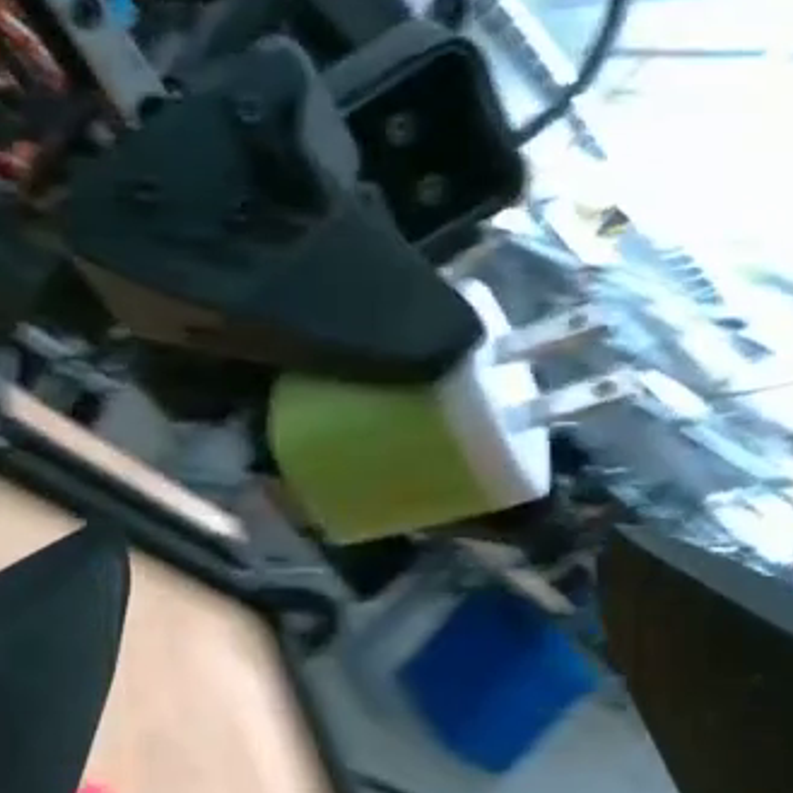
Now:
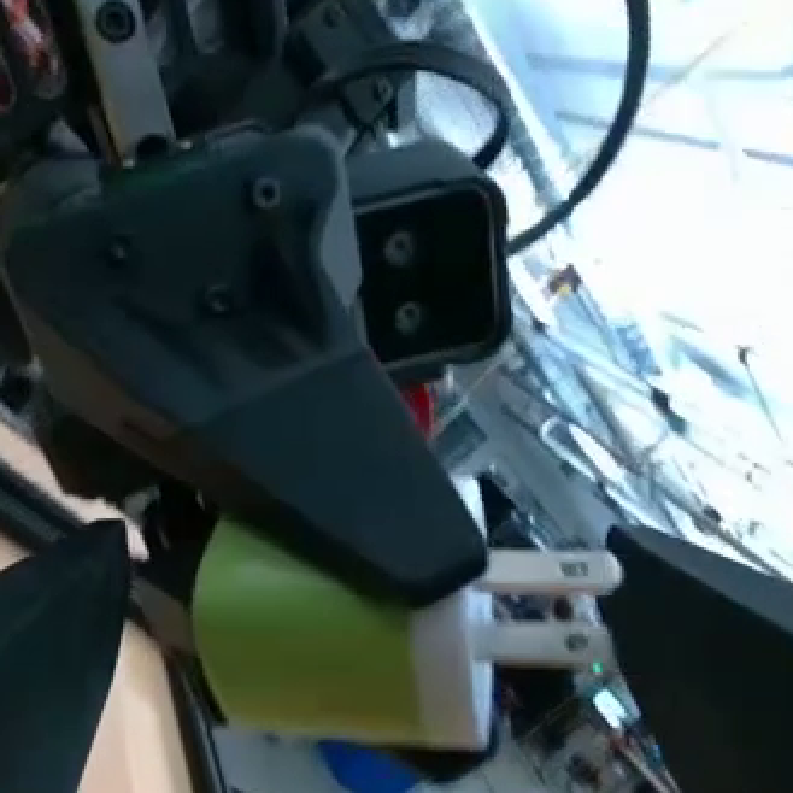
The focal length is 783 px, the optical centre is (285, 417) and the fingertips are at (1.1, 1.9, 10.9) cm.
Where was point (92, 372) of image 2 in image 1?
[151, 295]
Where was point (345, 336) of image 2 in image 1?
[342, 201]
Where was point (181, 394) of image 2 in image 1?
[225, 289]
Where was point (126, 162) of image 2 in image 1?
[130, 124]
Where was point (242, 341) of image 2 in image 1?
[264, 236]
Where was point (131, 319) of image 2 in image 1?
[172, 248]
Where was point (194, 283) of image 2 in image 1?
[215, 205]
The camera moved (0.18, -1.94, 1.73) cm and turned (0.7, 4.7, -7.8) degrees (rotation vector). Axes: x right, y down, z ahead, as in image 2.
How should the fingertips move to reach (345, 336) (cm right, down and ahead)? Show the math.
Same point in image 1: (342, 201)
Lens distortion: small
Without the rotation = (342, 201) rotated by (-0.7, -4.7, 7.8) degrees = (306, 217)
Disparity in y = 217 - 336 = -119 px
Pixels from centre = 217 - 417 = -200 px
Depth = (focal length * move down - pixels from centre * move ahead) / disparity = (783 * (-1.94) - (-200) * 1.73) / (-119) = (-1519.02 - (-346)) / (-119) = -1173.02 / (-119) = 9.9 cm
Right of the camera = (x - centre x) * depth / focal length = (345 - 285) * 9.9 / 783 = 0.8 cm
Down from the camera = (y - centre y) * depth / focal length = (336 - 417) * 9.9 / 783 = -1.0 cm
Offset = (right, down, depth) - fingertips = (0.8, -1.0, 9.9) - (1.1, 1.9, 10.9) = (-0.3, -2.9, -1.0) cm
Would closing now pinch that exact spot? no
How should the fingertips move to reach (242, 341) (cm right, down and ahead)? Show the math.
Same point in image 1: (264, 236)
Lens distortion: small
Without the rotation = (264, 236) rotated by (-0.7, -4.7, 7.8) degrees = (224, 240)
Disparity in y = 240 - 341 = -101 px
Pixels from centre = 240 - 417 = -177 px
Depth = (focal length * move down - pixels from centre * move ahead) / disparity = (783 * (-1.94) - (-177) * 1.73) / (-101) = (-1519.02 - (-306.21)) / (-101) = -1212.81 / (-101) = 12.0 cm
Right of the camera = (x - centre x) * depth / focal length = (242 - 285) * 12.0 / 783 = -0.7 cm
Down from the camera = (y - centre y) * depth / focal length = (341 - 417) * 12.0 / 783 = -1.2 cm
Offset = (right, down, depth) - fingertips = (-0.7, -1.2, 12.0) - (1.1, 1.9, 10.9) = (-1.8, -3.1, 1.1) cm
Would closing now pinch that exact spot? no
